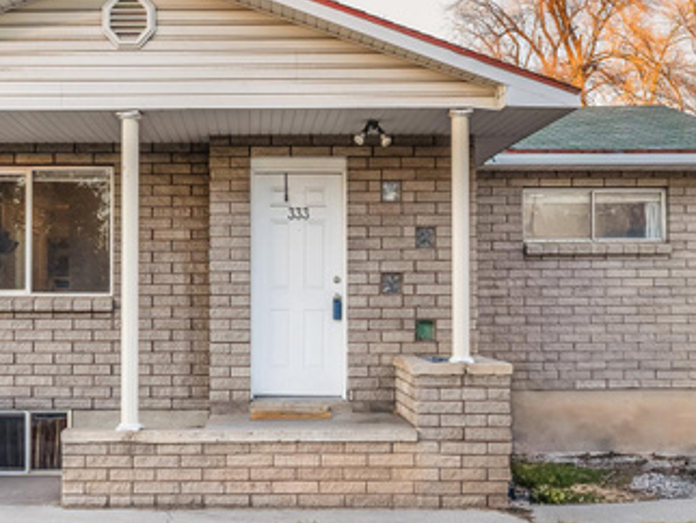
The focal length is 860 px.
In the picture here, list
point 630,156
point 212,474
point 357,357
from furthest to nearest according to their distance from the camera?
1. point 630,156
2. point 357,357
3. point 212,474

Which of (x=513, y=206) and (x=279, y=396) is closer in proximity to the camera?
(x=279, y=396)

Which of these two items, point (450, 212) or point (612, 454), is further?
point (612, 454)

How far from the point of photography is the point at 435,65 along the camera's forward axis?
22.6 feet

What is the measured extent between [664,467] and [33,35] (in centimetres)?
720

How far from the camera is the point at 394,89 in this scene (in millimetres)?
6890

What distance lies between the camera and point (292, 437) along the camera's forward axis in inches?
262

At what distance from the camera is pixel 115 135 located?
7850 mm

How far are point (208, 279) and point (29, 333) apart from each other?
5.77ft

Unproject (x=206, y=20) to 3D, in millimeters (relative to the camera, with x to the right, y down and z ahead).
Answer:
(-1132, -1924, 6799)

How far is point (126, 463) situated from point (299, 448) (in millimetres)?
1335

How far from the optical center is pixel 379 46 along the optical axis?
22.4 ft

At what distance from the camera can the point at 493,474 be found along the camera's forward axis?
22.5 feet

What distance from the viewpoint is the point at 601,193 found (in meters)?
9.77

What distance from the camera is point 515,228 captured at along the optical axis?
9.67 metres

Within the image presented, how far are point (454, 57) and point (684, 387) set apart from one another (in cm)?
504

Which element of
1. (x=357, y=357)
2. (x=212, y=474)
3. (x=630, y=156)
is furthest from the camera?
(x=630, y=156)

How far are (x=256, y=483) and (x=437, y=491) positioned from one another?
1.41m

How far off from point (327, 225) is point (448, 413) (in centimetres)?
220

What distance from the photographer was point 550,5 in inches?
1059

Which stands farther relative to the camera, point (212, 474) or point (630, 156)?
point (630, 156)

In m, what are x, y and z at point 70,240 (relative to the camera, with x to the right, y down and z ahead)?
(-2.67, -0.20, 8.12)

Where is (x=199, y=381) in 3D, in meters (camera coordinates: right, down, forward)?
(-1.40, 1.13, 8.07)
